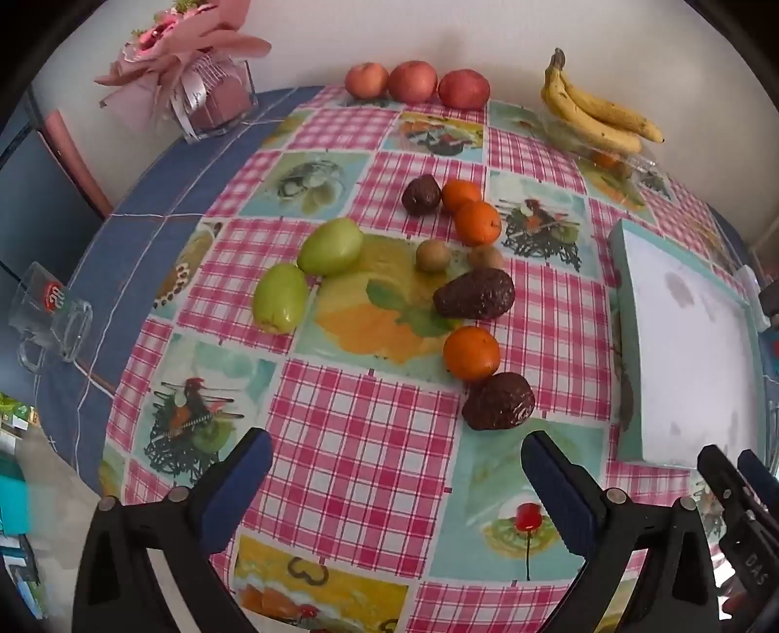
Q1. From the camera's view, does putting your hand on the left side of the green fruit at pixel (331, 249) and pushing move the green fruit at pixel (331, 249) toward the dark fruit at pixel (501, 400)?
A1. yes

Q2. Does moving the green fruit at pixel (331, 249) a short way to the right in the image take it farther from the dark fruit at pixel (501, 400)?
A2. no

